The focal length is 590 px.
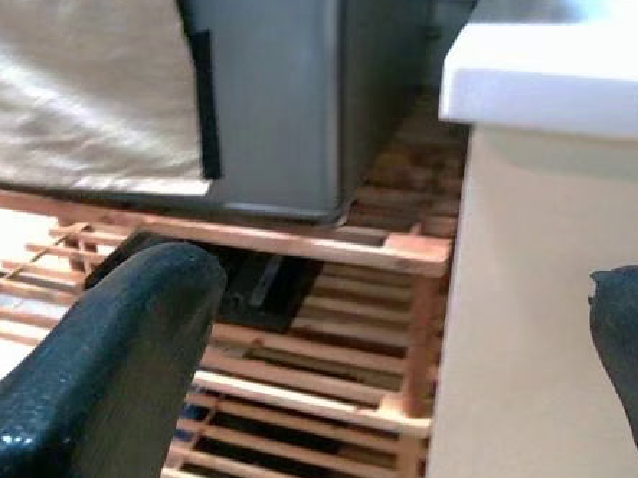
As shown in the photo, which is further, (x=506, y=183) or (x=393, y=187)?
(x=393, y=187)

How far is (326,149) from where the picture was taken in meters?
0.458

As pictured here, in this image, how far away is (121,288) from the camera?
3.10 inches

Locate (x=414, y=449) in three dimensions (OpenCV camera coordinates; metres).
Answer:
(0.096, 0.213, 0.589)

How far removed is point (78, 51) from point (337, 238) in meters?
0.244

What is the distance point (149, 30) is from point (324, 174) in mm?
166

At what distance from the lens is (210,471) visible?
82.5 cm

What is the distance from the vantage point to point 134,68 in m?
0.444

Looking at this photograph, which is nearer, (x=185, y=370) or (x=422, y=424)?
(x=185, y=370)

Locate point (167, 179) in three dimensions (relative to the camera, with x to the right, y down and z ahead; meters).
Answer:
(-0.124, -0.049, 0.490)

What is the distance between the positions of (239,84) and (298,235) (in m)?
0.127

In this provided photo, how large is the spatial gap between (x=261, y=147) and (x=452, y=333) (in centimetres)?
20.6

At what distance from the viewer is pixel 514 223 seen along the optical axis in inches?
14.74

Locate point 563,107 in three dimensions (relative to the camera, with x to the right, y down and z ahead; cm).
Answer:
(13.7, -7.4, 31.8)

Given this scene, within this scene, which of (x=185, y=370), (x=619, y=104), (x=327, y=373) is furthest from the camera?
(x=327, y=373)

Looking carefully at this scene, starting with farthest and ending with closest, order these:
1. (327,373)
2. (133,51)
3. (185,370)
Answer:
(327,373)
(133,51)
(185,370)

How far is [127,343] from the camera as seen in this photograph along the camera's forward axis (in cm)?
7.0

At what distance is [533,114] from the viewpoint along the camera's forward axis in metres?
0.325

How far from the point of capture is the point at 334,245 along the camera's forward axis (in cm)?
47.4

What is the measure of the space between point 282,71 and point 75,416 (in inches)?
15.47

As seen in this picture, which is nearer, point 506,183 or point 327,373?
point 506,183

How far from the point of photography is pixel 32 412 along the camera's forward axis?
0.196 ft

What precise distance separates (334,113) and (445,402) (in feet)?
0.826
